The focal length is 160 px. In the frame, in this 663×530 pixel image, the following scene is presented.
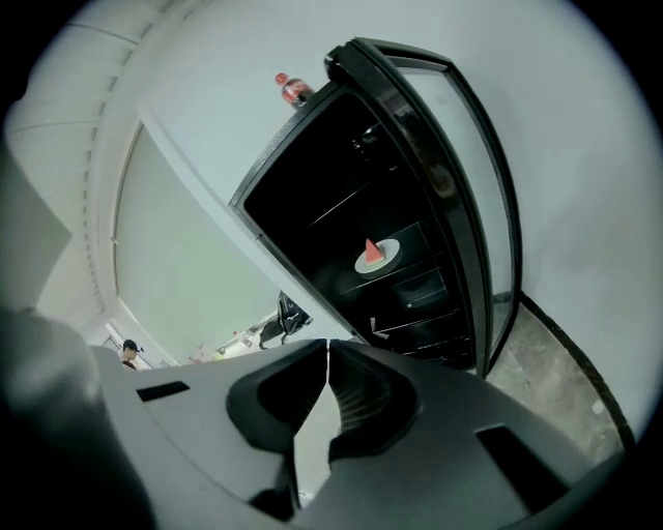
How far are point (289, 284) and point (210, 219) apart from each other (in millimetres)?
599

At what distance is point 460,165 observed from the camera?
0.139m

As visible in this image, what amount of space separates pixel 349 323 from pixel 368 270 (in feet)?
0.569

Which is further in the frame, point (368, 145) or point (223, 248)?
point (223, 248)

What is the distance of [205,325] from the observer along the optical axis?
131.5 centimetres

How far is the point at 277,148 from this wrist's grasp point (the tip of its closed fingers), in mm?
302

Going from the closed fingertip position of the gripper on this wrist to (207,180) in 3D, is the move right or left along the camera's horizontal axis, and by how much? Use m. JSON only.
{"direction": "left", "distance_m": 0.605}

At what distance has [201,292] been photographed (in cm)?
107.6

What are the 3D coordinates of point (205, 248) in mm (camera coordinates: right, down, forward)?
(-822, -99, 869)

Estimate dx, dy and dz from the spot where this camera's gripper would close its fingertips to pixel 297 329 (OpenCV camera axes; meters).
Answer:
(-0.211, 0.391, 0.888)

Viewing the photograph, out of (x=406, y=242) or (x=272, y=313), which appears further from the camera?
(x=272, y=313)

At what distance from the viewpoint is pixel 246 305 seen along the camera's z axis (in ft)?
3.669

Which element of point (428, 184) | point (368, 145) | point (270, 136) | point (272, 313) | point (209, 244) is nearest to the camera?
point (428, 184)

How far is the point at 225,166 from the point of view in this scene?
566 mm

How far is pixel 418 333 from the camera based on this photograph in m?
0.690

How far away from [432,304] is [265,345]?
3.925ft

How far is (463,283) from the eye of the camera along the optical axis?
268mm

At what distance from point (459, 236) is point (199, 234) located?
1200 millimetres

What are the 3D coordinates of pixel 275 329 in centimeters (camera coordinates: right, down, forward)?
(-41.5, 49.6, 108.8)

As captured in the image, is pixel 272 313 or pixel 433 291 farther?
pixel 272 313

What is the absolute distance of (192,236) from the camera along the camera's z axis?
0.816 metres

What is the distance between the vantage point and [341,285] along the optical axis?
1.599 feet

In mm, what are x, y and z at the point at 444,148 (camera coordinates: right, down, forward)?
(135, -136, 134)

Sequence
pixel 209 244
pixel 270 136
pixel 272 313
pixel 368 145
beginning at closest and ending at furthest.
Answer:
pixel 368 145
pixel 270 136
pixel 209 244
pixel 272 313

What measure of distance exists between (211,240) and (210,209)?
23.5 cm

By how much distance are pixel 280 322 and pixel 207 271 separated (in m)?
0.648

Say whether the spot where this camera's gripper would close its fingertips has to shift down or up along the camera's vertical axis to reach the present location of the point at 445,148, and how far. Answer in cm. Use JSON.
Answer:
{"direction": "up", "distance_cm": 18.9}
